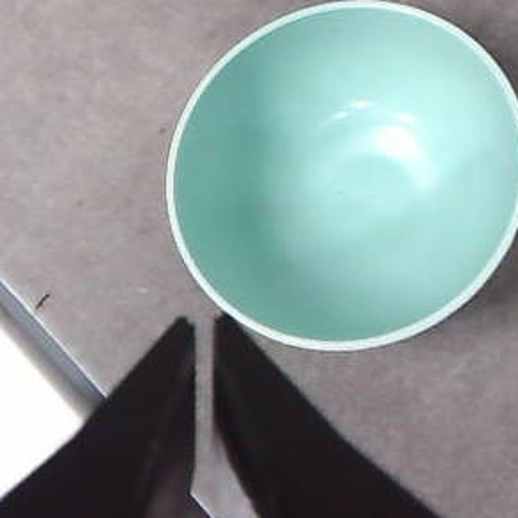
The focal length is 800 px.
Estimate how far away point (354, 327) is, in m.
0.264
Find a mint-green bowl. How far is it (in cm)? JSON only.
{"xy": [350, 170], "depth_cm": 31.8}
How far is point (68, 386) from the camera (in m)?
0.338
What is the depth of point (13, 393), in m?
0.344
